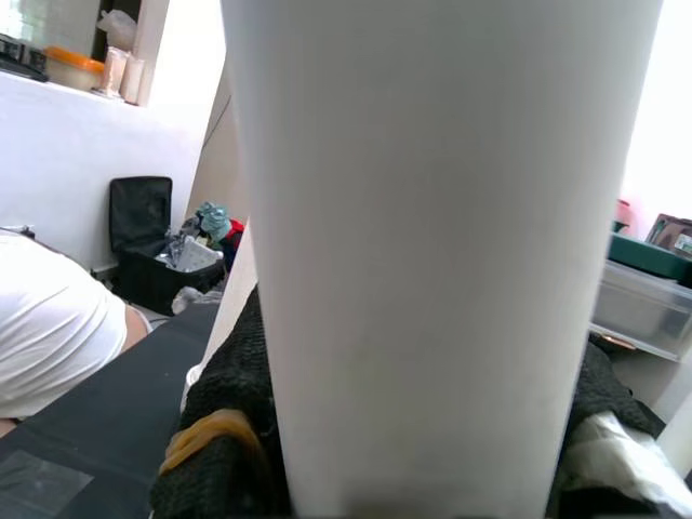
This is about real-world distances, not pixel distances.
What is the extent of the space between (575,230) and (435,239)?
0.69 inches

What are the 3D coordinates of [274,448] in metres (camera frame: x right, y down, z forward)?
(-0.010, 0.028, 0.062)

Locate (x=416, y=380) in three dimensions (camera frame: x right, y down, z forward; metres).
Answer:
(0.010, 0.017, 0.060)

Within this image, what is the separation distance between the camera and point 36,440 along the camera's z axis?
32.7cm

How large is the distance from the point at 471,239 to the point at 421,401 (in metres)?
0.024

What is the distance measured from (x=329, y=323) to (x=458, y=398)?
0.068ft

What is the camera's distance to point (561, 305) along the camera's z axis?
0.190ft

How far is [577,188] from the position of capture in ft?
0.171

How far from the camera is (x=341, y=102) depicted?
51mm

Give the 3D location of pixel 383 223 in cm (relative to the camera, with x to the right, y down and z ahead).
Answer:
(0.5, -0.4, 5.4)

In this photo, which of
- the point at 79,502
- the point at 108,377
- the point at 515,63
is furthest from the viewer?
the point at 108,377

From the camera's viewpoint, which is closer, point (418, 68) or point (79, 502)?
point (418, 68)

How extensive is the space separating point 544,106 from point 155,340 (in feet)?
1.750

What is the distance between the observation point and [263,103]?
0.055 metres

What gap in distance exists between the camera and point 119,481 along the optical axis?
31.7 cm

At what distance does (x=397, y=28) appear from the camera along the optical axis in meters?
0.047

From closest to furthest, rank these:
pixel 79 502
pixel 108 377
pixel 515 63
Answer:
pixel 515 63 < pixel 79 502 < pixel 108 377

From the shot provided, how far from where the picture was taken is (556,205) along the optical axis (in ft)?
0.170

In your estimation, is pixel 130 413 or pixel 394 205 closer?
pixel 394 205

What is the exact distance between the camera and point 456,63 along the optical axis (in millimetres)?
47

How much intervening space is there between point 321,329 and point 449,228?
0.073 ft

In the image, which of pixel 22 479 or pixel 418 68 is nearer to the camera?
pixel 418 68
